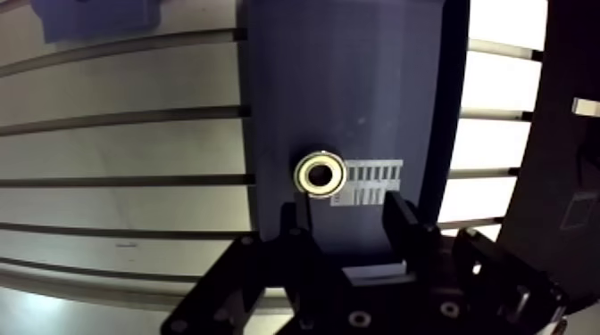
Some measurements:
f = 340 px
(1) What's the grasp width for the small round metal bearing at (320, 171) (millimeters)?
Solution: 34 millimeters
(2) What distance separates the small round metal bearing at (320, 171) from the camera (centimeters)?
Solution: 22.6 centimeters
